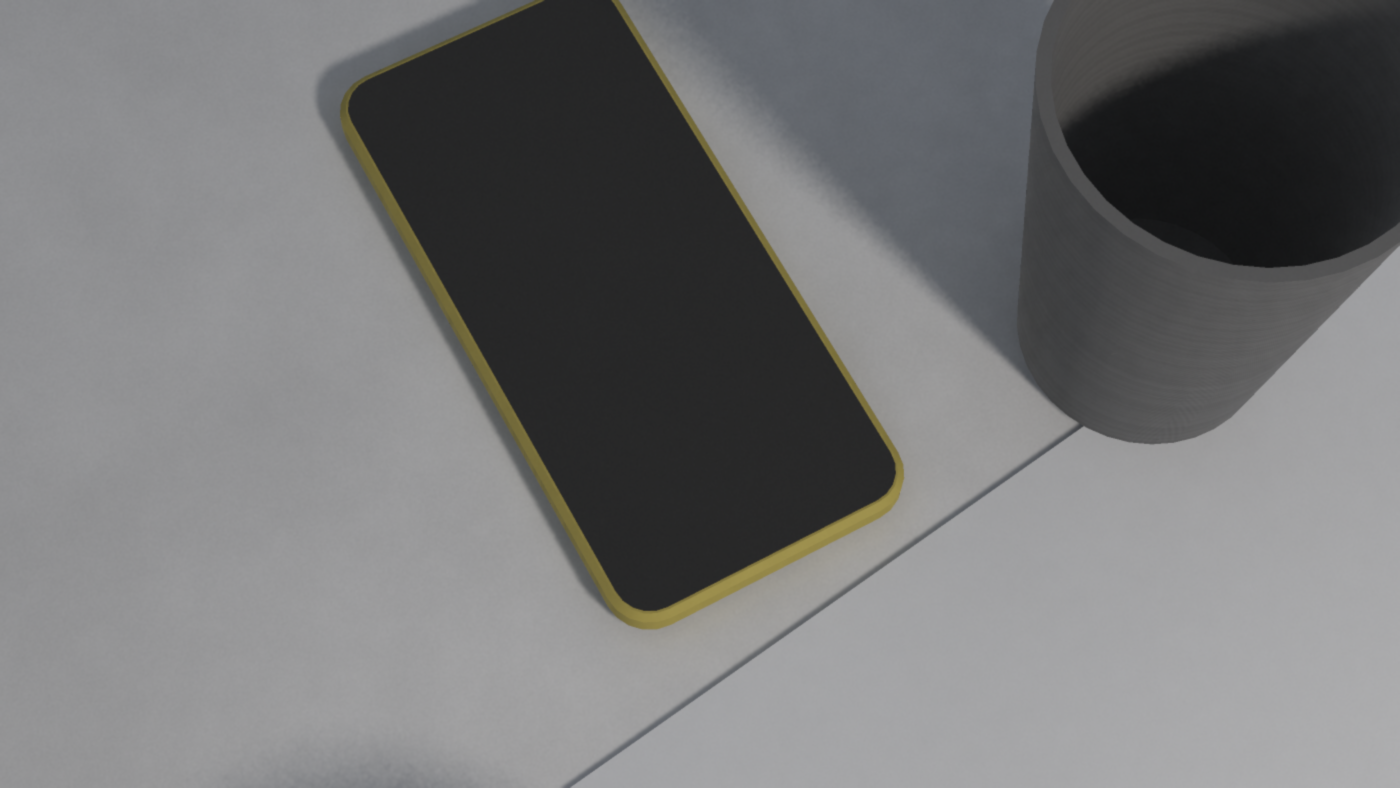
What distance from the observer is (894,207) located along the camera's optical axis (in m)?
0.613

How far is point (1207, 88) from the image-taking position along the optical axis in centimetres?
56.4

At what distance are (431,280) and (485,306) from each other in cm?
1.4

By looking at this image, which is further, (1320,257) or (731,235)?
(731,235)

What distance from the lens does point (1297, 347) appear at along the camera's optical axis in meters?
0.545

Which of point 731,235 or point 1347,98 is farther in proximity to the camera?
point 731,235

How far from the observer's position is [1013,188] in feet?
2.020

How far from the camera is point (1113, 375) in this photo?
0.553m

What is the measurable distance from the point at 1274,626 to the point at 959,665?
0.229ft

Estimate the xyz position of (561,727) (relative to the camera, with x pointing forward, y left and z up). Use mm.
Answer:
(561, 29, -71)

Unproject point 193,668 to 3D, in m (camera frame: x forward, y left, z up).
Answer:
(0.563, 0.108, -0.059)

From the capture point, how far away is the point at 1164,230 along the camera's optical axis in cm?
60.7

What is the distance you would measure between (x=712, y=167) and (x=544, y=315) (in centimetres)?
5.4

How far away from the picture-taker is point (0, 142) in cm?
61.1

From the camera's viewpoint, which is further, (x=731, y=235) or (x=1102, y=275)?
(x=731, y=235)

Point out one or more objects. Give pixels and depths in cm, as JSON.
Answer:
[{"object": "phone", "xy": [620, 307], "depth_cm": 59.1}]

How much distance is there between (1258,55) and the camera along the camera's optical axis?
0.550 metres

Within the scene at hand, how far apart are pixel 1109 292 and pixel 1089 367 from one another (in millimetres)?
44
